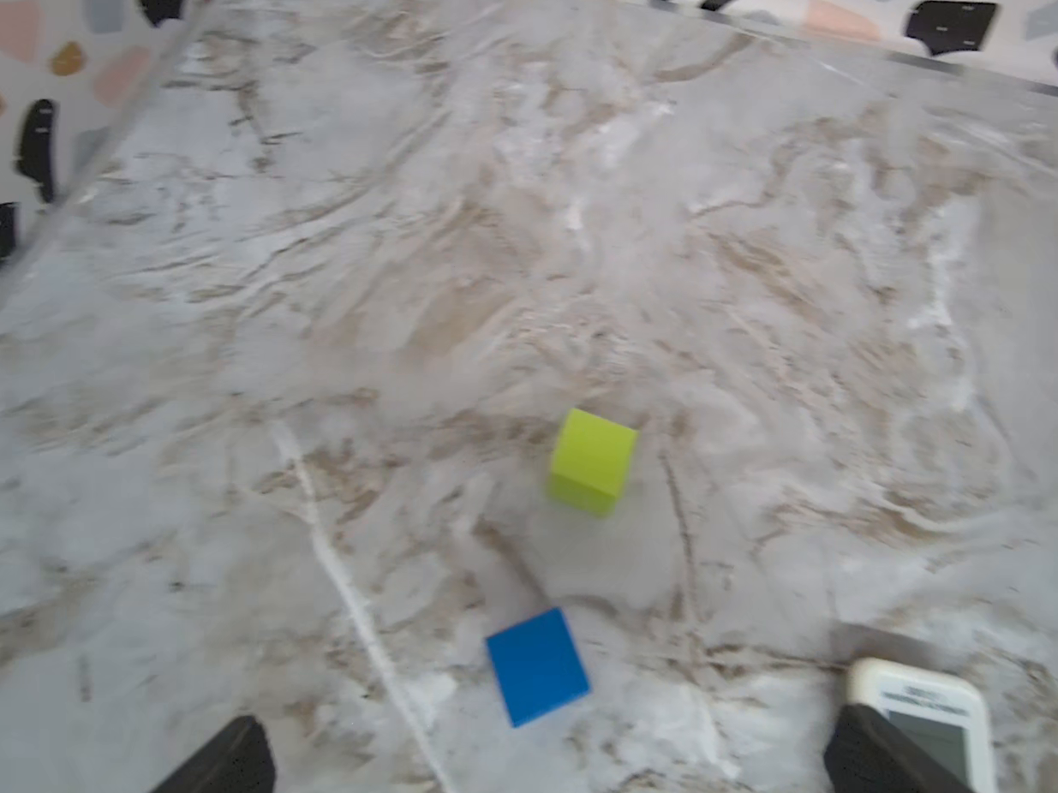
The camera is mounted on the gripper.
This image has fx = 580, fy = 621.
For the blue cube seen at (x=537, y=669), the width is 0.030 m.
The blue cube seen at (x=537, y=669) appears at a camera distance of 0.204 m.
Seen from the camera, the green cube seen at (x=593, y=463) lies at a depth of 0.234 m.
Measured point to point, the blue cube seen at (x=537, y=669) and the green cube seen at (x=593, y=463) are 0.075 m apart.
